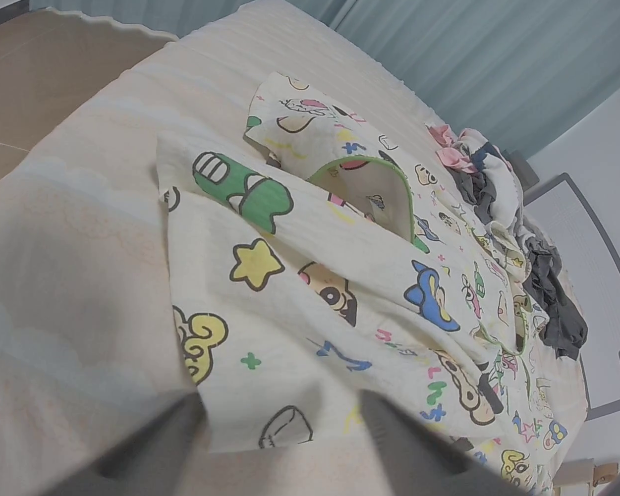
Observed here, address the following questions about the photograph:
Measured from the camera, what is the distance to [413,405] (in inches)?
3.66

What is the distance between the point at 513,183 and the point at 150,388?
2.380 ft

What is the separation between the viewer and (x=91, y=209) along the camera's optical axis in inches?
3.67

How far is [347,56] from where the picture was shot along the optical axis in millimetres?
643

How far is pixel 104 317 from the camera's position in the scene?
74mm

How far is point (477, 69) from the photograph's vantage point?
117.9cm

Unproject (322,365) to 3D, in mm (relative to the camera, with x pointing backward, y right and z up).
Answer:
(-99, 6, -48)

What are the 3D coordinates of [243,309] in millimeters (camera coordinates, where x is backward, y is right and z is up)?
(-100, -27, -25)

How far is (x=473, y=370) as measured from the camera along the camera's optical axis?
4.86 inches

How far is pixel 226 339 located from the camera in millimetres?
92

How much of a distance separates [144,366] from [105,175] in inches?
3.87

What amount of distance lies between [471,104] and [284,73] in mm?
1638

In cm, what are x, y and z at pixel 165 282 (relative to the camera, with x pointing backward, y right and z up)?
(-9.6, -6.0, -1.4)

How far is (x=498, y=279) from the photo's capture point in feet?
1.085

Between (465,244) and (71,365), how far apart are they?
0.383 m

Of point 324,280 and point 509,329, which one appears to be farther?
point 509,329

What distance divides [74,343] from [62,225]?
0.055 metres

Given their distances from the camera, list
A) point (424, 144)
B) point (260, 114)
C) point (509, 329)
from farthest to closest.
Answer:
1. point (424, 144)
2. point (509, 329)
3. point (260, 114)

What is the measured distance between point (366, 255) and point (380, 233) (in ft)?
0.054

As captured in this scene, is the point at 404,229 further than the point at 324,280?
Yes

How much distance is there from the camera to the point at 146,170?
0.397 feet

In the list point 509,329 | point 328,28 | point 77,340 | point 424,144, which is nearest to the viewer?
point 77,340

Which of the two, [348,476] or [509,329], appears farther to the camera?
[509,329]
